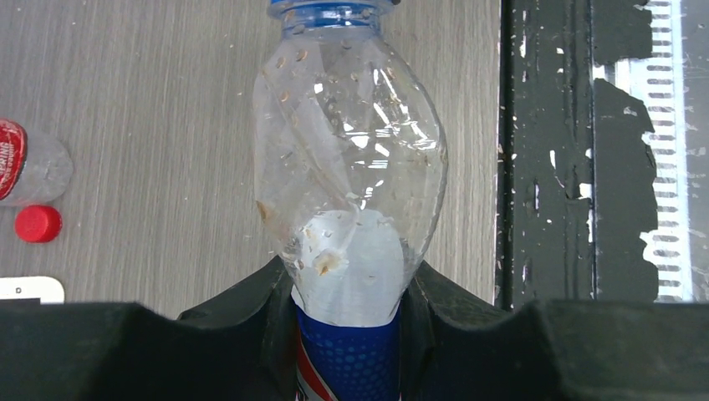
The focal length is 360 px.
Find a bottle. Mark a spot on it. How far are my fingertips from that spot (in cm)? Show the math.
Where the fingertips would meet: pixel (346, 245), depth ≈ 14.9 cm
Bottle: pixel (35, 162), depth ≈ 27.1 cm
Forward = object depth - fingertip depth = 27.1 - 14.9 = 12.2 cm
Right of the fingertips ≈ -23.8 cm
Down from the fingertips ≈ -4.8 cm
Straight-line distance = √(forward² + right² + down²) = √(12.2² + (-23.8)² + (-4.8)²) = 27.2 cm
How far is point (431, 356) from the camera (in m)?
0.068
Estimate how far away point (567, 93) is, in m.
0.283
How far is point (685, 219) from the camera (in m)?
0.263
